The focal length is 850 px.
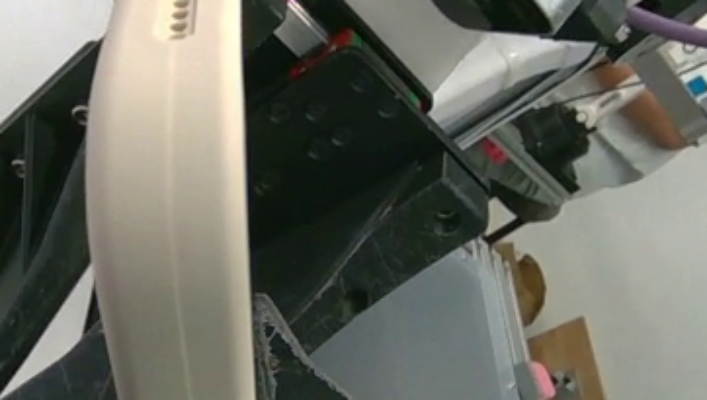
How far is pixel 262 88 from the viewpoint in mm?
215

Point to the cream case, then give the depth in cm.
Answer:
(170,182), 6.5 cm

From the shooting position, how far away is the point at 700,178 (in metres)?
2.897

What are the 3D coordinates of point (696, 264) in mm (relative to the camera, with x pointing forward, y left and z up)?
(2743, -1031, -198)

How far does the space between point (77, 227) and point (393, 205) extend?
0.079 meters

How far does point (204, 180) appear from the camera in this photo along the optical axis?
0.214ft

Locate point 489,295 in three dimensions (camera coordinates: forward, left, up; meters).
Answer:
(1.050, -0.159, -0.116)

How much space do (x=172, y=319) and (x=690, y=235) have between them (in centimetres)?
293.7

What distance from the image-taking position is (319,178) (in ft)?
0.752

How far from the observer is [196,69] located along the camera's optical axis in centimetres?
7.0

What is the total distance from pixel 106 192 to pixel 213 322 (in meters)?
0.014

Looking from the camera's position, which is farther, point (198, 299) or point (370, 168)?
point (370, 168)

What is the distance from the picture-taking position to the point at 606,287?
9.451ft

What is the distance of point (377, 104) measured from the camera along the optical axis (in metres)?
0.214

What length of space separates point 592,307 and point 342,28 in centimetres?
280.0

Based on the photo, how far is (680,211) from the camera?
9.401ft
